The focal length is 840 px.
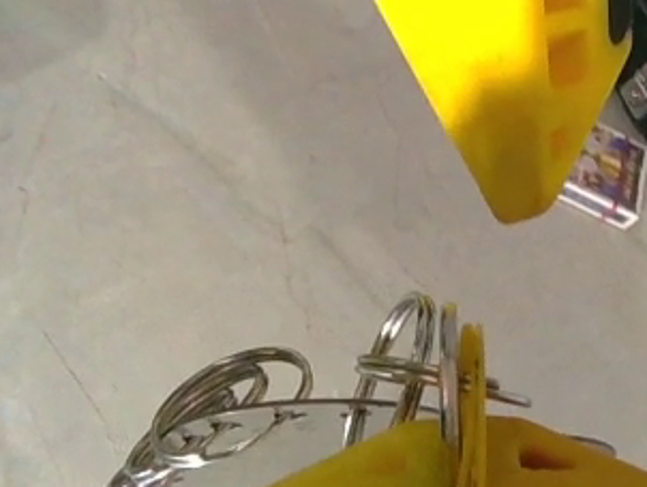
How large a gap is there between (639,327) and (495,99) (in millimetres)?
402

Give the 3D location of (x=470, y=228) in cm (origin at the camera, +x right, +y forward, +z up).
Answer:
(8.9, 50.5, 0.9)

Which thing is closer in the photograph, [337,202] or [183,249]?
[183,249]

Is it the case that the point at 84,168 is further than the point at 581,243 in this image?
No

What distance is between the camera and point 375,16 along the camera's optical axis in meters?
0.550

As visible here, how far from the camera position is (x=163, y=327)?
0.436m

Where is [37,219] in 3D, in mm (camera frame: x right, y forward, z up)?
(-139, 440, 13)

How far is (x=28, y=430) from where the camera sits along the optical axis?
403 millimetres

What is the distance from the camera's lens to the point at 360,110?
51.8cm

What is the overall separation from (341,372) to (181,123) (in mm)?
163

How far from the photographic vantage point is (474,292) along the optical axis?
488 millimetres

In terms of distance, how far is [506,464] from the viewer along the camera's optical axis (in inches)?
3.17

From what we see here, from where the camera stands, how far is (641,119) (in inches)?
21.80

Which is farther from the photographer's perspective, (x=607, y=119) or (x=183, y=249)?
(x=607, y=119)

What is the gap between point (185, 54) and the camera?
500 millimetres

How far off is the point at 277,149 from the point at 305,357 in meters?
0.122

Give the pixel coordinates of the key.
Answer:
[448,372]

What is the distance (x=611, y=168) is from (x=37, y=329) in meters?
0.347
